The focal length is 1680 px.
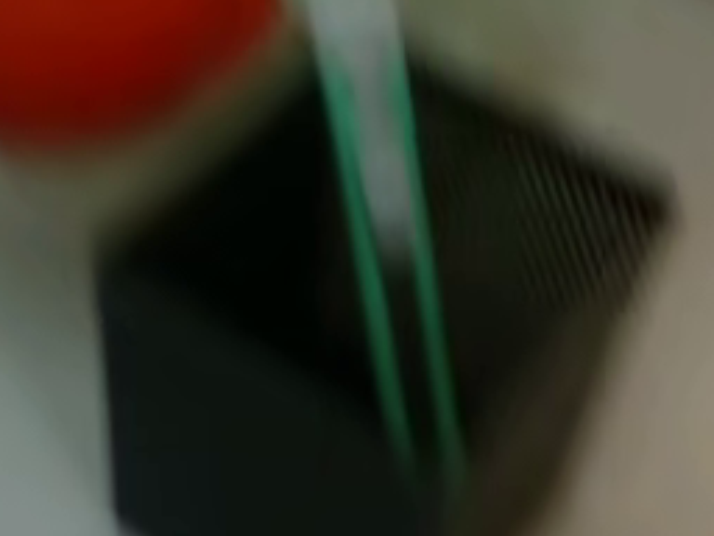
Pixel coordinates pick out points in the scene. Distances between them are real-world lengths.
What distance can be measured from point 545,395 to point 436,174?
0.050m

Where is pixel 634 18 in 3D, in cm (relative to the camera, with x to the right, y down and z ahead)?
(7.4, -6.7, 45.8)

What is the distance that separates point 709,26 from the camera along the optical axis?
458 millimetres

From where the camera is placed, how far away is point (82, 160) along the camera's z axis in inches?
15.61

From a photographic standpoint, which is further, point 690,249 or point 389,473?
point 690,249

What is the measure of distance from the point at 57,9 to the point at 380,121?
113mm

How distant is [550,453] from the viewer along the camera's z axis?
321 millimetres

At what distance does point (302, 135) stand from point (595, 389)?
0.238 ft

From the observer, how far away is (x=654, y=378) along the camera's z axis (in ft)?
1.275

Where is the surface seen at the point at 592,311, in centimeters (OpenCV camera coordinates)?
(3.9, 0.7, 28.1)

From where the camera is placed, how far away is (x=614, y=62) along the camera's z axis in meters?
0.447

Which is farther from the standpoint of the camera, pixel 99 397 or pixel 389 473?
pixel 99 397

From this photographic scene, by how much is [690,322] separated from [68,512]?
5.92 inches

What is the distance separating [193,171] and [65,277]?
118mm

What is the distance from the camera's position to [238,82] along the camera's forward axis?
414 millimetres

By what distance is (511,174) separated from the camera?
30.1cm

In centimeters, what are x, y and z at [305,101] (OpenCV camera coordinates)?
(-0.9, -3.0, 30.6)

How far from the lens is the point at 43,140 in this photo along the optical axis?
394 millimetres

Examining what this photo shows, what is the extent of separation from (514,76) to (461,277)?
121 millimetres

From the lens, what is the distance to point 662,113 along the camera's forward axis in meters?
0.438
